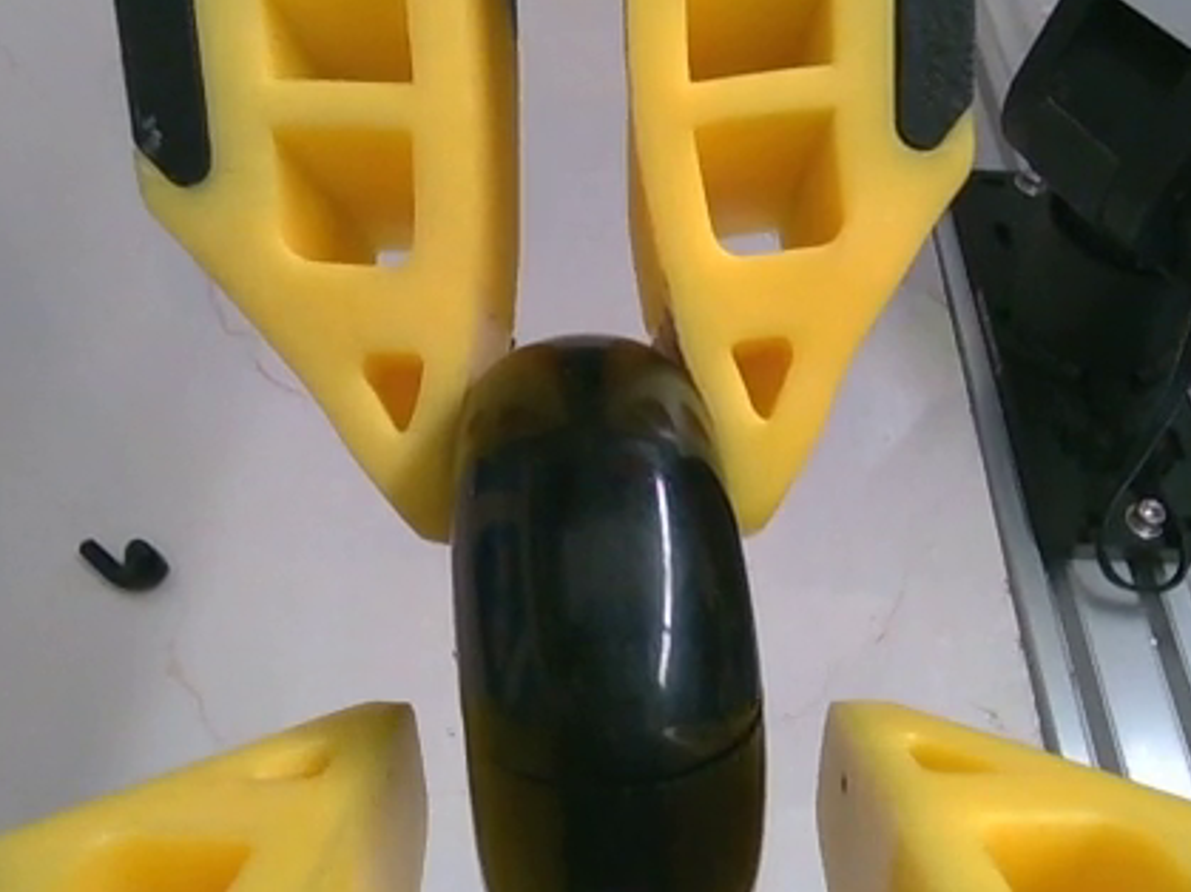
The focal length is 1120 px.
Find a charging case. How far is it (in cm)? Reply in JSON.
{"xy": [604, 674], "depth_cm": 7.0}
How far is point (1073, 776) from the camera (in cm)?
7.3
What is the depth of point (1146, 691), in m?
0.350
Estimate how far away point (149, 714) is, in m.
0.328
